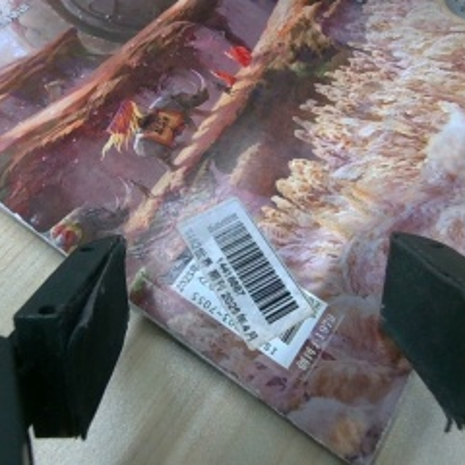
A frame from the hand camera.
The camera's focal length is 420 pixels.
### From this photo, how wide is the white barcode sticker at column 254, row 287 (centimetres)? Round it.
I'd put it at 2 cm.

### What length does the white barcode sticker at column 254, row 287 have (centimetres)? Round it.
Approximately 4 cm.

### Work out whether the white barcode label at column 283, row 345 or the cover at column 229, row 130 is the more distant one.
the cover

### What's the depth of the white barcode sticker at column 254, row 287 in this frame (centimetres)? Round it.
Roughly 11 cm.

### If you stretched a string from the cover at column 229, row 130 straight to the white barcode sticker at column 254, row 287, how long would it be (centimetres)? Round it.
Around 5 cm.

